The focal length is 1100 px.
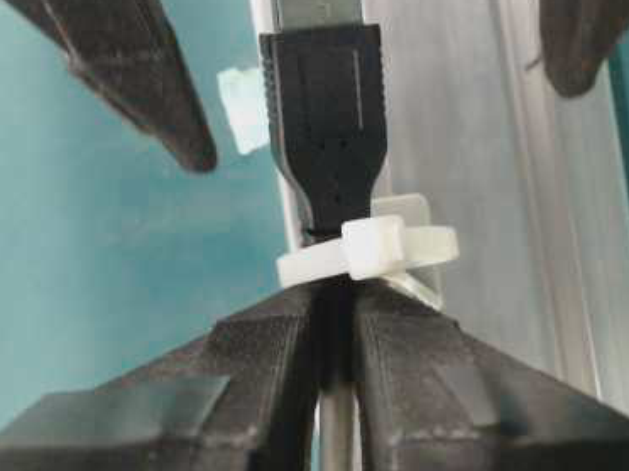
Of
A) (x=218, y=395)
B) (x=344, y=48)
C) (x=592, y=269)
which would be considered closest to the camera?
(x=218, y=395)

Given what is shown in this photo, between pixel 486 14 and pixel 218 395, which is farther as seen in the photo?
pixel 486 14

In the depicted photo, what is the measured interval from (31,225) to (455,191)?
3.33 inches

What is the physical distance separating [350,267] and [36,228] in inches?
3.35

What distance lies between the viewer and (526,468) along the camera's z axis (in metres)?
0.075

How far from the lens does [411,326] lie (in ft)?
0.410

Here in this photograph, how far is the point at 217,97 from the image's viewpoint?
8.56 inches

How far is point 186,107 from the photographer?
123 millimetres

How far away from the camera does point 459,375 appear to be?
0.101 metres

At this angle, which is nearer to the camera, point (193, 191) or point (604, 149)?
point (604, 149)

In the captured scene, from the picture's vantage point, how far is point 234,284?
0.216m

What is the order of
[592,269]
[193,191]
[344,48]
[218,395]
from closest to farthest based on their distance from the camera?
[218,395]
[344,48]
[592,269]
[193,191]

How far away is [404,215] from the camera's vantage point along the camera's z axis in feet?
0.612

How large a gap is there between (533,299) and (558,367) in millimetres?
13

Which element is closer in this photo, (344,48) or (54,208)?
(344,48)

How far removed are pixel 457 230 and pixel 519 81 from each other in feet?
0.092

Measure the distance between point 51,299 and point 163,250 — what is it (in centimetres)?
2.4

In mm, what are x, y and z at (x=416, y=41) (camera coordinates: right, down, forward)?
(18, -34, 192)

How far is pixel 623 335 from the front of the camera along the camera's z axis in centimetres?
18.9

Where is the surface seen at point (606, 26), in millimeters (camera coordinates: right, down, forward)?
(31, -22, 115)

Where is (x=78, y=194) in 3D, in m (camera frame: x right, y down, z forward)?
(-0.046, -0.008, 0.218)

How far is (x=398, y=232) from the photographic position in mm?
161

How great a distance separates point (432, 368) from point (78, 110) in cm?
13.3
